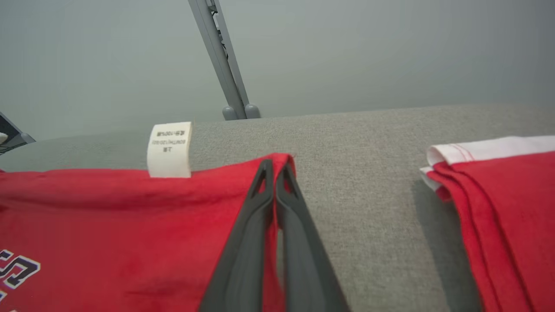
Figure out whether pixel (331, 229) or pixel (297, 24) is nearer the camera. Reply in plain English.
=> The closer one is pixel (331, 229).
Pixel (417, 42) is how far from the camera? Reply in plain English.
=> Somewhere near 42.8 cm.
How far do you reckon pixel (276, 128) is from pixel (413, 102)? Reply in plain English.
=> roughly 42.1 cm
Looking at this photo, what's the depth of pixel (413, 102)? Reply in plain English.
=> Close to 51.4 cm.
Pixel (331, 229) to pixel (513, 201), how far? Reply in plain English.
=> 9.9 cm
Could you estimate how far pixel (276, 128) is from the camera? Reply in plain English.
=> It's 27.7 cm away.
